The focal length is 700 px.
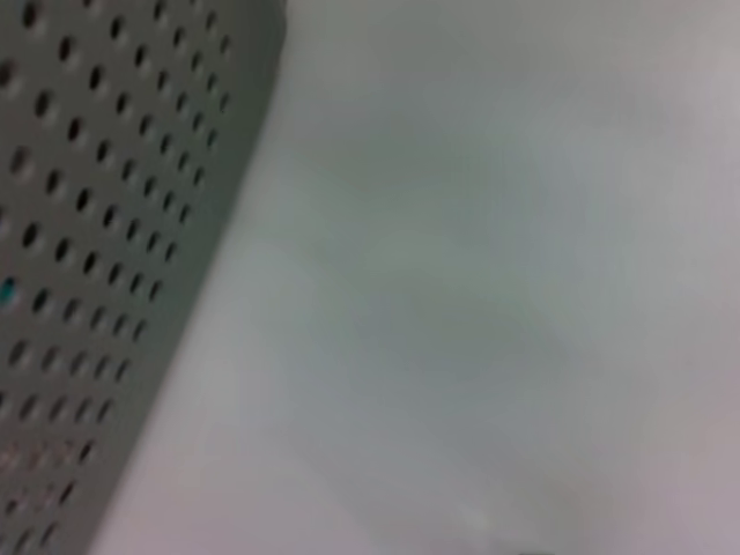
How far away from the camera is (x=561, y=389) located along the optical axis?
0.194 metres

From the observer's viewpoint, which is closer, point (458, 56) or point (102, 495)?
point (102, 495)

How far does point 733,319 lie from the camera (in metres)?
0.191

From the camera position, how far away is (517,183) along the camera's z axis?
20.7cm

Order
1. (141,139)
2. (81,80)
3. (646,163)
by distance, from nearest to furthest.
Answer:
(81,80) < (141,139) < (646,163)

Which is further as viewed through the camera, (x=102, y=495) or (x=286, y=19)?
(x=286, y=19)

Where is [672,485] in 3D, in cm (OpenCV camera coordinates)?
(8.1, 5.3, 18.5)

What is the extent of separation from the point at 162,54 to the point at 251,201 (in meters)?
0.074

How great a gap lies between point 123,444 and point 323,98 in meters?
0.117

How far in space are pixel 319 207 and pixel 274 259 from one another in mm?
21

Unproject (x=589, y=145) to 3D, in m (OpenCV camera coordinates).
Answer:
(0.066, -0.040, 0.206)

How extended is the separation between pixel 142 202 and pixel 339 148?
0.078 metres

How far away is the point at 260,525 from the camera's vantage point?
0.648 ft

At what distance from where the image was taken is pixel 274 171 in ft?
0.713

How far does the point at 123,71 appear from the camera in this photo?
13.4cm

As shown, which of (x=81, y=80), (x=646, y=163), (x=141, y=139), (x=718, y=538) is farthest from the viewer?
(x=646, y=163)

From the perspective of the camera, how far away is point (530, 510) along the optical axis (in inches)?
7.42

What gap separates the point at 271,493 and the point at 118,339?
0.217 ft

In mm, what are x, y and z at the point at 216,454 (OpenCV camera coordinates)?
(-42, 49, 203)

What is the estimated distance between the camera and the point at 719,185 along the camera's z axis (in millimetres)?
199

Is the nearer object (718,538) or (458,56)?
(718,538)

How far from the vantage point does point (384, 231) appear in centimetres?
20.9

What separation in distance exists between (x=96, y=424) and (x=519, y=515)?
110 mm
